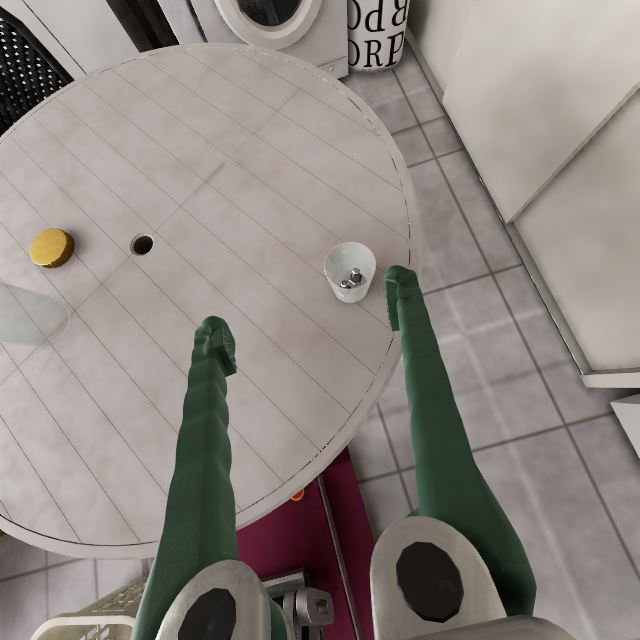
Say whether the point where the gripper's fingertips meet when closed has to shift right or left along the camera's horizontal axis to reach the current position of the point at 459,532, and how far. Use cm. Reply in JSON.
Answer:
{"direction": "right", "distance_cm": 3.1}

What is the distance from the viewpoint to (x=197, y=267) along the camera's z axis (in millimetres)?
453

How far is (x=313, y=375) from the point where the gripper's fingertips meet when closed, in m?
0.233

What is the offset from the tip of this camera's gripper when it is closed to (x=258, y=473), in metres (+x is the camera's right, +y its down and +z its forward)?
(-0.073, 0.211, 0.196)

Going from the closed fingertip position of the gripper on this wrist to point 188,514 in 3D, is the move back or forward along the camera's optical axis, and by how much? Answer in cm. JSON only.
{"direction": "back", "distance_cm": 11.0}

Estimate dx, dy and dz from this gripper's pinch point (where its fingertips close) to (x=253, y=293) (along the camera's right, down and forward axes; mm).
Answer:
(-95, -34, 257)

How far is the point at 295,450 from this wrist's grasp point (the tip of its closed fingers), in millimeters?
268

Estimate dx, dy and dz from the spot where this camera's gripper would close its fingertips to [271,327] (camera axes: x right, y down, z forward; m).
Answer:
(-0.064, 0.018, 0.240)

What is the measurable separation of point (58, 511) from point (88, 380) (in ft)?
0.590

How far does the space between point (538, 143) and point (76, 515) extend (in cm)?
142.6

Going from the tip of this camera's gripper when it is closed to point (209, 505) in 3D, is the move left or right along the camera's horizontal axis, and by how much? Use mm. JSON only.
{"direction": "left", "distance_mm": 17}

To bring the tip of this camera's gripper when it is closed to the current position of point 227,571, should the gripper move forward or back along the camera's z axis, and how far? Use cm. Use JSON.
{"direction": "back", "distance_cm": 12.4}

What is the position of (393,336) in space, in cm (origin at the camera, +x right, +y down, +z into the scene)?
(10.3, 2.3, 38.9)

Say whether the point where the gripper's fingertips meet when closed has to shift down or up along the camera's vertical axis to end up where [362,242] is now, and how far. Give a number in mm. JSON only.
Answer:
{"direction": "up", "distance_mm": 112}

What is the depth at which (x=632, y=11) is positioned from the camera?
23.02 inches

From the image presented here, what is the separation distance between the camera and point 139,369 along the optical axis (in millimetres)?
424

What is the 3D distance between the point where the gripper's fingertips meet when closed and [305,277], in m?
0.259

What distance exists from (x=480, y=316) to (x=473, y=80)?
0.920 metres

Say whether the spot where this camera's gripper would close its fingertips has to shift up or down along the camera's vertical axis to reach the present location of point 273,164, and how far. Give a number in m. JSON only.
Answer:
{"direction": "up", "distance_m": 0.263}

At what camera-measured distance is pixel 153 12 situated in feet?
3.939
